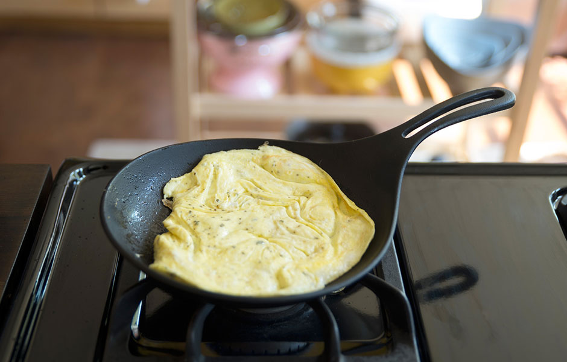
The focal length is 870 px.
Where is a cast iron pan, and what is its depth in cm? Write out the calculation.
Location: (339, 160)
Endpoints: (107, 232), (514, 102)
Apparent size = √((514 - 107)² + (232 - 102)²) = 427 px
Actual size ≈ 36.8 cm
Distance = focal length × actual size / apparent size = 870 × 36.8 / 427 = 75.0 cm
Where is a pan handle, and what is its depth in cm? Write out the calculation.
Location: (456, 116)
Endpoints: (394, 133), (511, 92)
Apparent size = √((511 - 394)² + (133 - 92)²) = 124 px
Actual size ≈ 10.8 cm
Distance = focal length × actual size / apparent size = 870 × 10.8 / 124 = 75.8 cm
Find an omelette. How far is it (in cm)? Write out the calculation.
Location: (259, 225)
Endpoints: (164, 224), (373, 227)
Apparent size = √((373 - 164)² + (227 - 224)²) = 209 px
Actual size ≈ 17.5 cm
Distance = focal length × actual size / apparent size = 870 × 17.5 / 209 = 72.8 cm
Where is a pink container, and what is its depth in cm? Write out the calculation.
Location: (249, 63)
Endpoints: (215, 65), (290, 55)
Apparent size = √((290 - 215)² + (65 - 55)²) = 76 px
Actual size ≈ 12.4 cm
Distance = focal length × actual size / apparent size = 870 × 12.4 / 76 = 141.9 cm
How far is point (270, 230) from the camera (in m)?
0.73
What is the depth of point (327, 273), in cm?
68.1
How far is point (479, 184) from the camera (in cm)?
81.9
